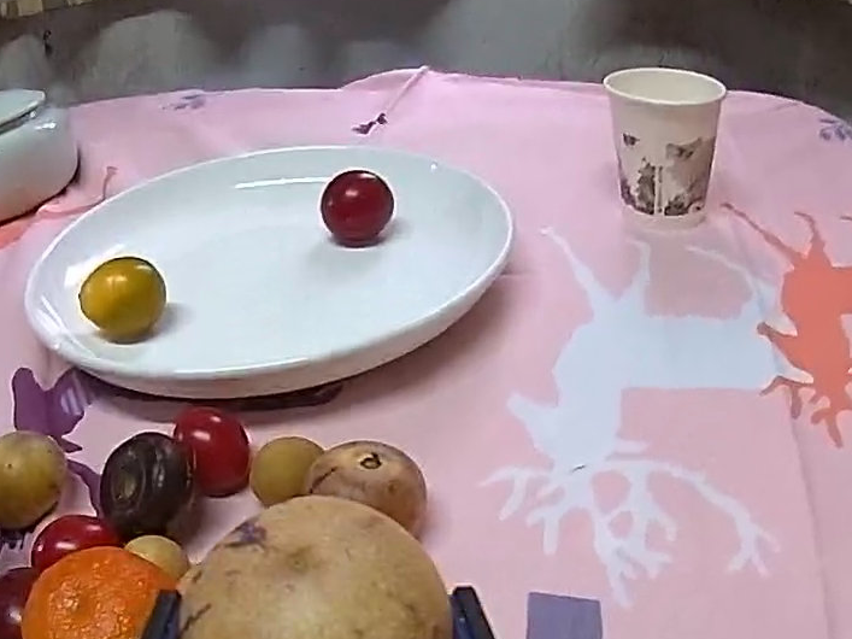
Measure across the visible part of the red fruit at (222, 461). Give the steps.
Actual size ≈ 3.5 cm
Edge pixels: (196, 408), (238, 491)
Apparent size = √((238 − 196)² + (491 − 408)²) = 93 px
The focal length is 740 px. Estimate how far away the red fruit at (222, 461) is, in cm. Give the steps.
Distance = focal length × actual size / apparent size = 740 × 3.5 / 93 = 27.8 cm
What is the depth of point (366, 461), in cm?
24.5
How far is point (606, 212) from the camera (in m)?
0.407
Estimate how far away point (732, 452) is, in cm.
25.1
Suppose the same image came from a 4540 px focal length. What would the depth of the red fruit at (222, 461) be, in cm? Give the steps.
Distance = focal length × actual size / apparent size = 4540 × 3.5 / 93 = 170.9 cm
